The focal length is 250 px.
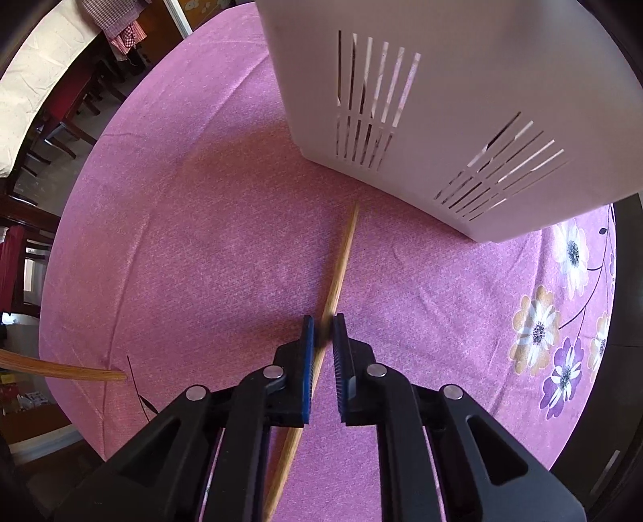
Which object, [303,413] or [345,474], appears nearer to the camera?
[303,413]

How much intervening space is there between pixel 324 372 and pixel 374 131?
120 mm

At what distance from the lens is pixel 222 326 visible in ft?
0.434

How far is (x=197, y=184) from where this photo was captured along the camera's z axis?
145 mm

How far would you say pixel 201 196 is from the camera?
0.472 ft

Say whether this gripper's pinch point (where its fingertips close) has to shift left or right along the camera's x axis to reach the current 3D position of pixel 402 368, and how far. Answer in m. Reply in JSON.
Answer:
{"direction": "right", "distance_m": 0.046}

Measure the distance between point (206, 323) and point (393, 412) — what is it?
0.115 m

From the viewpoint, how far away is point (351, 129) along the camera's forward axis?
92 mm

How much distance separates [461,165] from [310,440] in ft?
0.527

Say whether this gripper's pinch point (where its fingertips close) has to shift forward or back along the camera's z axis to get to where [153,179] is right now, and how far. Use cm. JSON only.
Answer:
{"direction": "forward", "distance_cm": 1.9}

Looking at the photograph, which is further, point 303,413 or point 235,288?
point 235,288

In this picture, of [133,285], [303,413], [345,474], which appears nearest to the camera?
[303,413]

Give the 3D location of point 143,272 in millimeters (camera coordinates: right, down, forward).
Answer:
(-120, 5, 139)

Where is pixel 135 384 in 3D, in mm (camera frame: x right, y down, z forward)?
(-136, 88, 129)

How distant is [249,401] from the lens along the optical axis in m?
0.065

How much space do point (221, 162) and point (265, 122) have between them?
4.2 centimetres

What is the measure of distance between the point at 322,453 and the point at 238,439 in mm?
101

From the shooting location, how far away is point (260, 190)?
0.142m

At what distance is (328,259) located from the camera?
0.135 meters

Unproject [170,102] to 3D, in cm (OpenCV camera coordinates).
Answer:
(-13.6, -14.8, 16.0)

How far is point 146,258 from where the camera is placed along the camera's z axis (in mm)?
140

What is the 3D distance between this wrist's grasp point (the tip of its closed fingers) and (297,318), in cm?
1.5

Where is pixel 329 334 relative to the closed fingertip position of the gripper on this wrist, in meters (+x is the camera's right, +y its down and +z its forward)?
(0.004, 0.000, -0.001)

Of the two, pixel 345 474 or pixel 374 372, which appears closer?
pixel 374 372

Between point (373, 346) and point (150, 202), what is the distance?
0.580 ft

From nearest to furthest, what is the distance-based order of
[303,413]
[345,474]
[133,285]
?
[303,413] → [345,474] → [133,285]

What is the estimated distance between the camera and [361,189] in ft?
0.458
